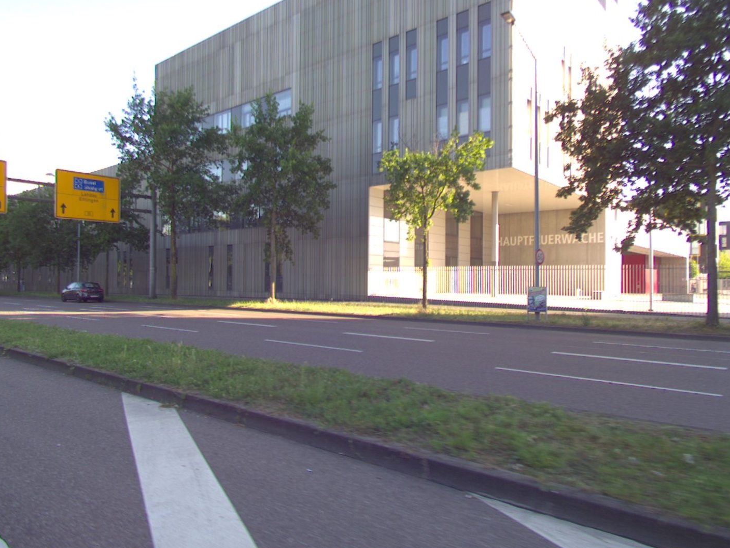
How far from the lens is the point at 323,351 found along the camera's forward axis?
35.8 feet

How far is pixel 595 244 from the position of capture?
41353mm

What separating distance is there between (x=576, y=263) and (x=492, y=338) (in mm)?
30640

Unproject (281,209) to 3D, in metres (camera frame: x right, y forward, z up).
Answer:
(-4.67, 28.63, 3.47)

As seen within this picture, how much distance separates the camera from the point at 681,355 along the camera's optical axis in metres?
11.3

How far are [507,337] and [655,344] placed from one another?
3.70 metres

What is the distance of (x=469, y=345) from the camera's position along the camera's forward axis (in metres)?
12.5

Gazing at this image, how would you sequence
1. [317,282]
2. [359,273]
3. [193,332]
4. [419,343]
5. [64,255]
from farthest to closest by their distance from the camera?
[64,255] > [317,282] > [359,273] > [193,332] > [419,343]

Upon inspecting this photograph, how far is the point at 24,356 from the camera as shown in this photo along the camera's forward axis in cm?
882

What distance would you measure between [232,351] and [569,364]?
6.62 meters

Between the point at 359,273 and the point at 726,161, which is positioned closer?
the point at 726,161

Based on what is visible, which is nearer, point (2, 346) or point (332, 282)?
point (2, 346)

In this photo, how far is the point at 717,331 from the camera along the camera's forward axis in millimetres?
14979

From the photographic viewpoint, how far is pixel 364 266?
3286 centimetres

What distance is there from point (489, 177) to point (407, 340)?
701 inches

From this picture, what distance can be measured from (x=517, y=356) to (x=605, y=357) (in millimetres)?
1861

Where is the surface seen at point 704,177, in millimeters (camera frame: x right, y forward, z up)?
(10133, 15631, 2803)

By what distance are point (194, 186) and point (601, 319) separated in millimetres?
23106

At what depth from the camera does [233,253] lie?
4142 centimetres

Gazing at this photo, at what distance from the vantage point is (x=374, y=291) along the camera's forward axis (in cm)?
3289

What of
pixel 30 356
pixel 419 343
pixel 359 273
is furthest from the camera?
pixel 359 273

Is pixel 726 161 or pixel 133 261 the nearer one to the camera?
pixel 726 161

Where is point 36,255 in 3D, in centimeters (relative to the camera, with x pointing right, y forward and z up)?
(-2999, 4651, 162)
